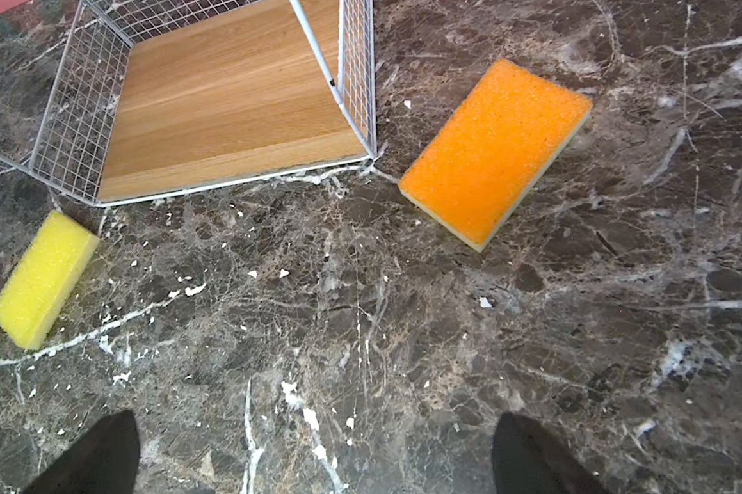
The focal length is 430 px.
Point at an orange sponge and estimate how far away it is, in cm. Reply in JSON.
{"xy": [497, 151], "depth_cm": 29.1}
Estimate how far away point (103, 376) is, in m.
0.378
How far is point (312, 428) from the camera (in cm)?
29.4
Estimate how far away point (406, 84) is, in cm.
36.3
